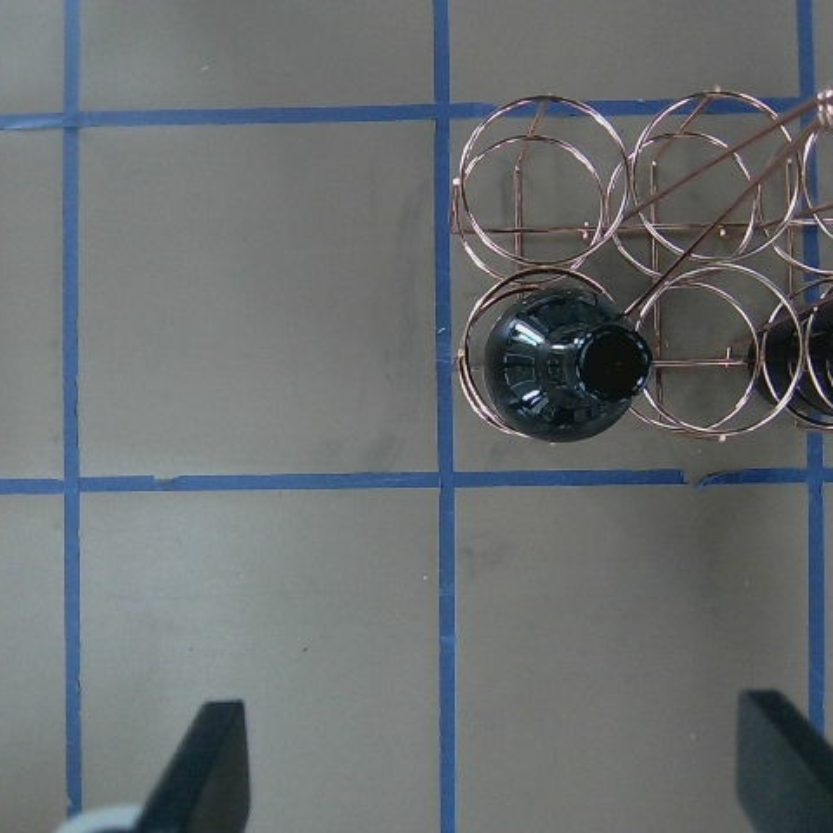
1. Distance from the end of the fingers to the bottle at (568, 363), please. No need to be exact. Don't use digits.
six inches
